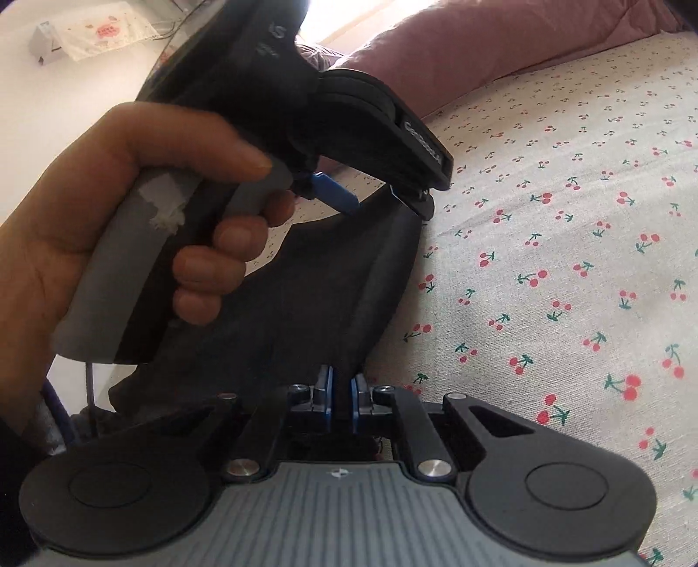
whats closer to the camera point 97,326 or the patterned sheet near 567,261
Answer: Point 97,326.
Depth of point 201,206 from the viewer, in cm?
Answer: Approximately 11.0 centimeters.
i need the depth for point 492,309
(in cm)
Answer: Approximately 16.3 centimeters.
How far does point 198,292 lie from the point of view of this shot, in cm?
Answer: Approximately 11.9 centimeters.
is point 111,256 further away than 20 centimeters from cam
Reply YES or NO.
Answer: NO.
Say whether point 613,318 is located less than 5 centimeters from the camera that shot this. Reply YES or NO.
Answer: NO.
